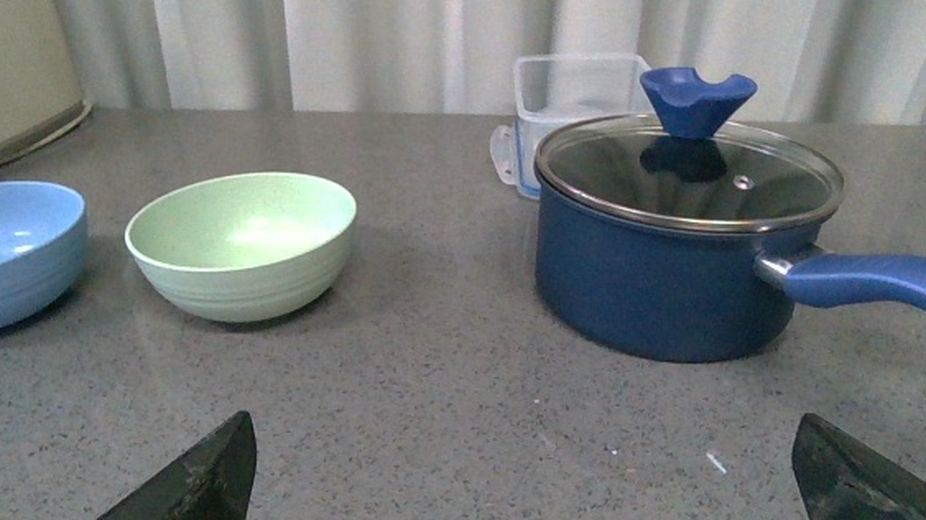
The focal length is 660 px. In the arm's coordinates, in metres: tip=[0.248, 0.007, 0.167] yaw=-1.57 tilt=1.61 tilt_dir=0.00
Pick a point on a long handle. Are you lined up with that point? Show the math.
Long handle: pixel (893, 285)
Spot straight below the gripper: below the image
Gap right in the image ≈ 0.170 m
Gap up in the image ≈ 0.159 m
Image right, in the arm's axes = (cos(yaw), sin(yaw)) = (cos(-1.57), sin(-1.57)) = (0.001, -1.000)
Image up, in the arm's axes = (-sin(yaw), cos(yaw)) = (1.000, 0.001)
Move = gap right × image right + gap up × image up = 0.170 × (0.001, -1.000) + 0.159 × (1.000, 0.001) = (0.159, -0.170) m
New position = tip + move = (0.248, 0.007) + (0.159, -0.170) = (0.407, -0.163) m
Length of the move = √(0.159² + (-0.170)²) = 0.233 m
Lined up (within 0.02 m)? 0.233 ≥ 0.02, so no
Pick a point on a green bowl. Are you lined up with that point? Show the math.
Green bowl: pixel (240, 242)
Spot straight below the gripper: below the image
Gap right in the image ≈ -0.162 m
Gap up in the image ≈ 0.333 m
Image right, in the arm's axes = (cos(yaw), sin(yaw)) = (cos(-1.57), sin(-1.57)) = (0.001, -1.000)
Image up, in the arm's axes = (-sin(yaw), cos(yaw)) = (1.000, 0.001)
Move = gap right × image right + gap up × image up = -0.162 × (0.001, -1.000) + 0.333 × (1.000, 0.001) = (0.333, 0.162) m
New position = tip + move = (0.248, 0.007) + (0.333, 0.162) = (0.581, 0.169) m
Length of the move = √(0.333² + 0.162²) = 0.370 m
Lined up (within 0.02 m)? 0.370 ≥ 0.02, so no
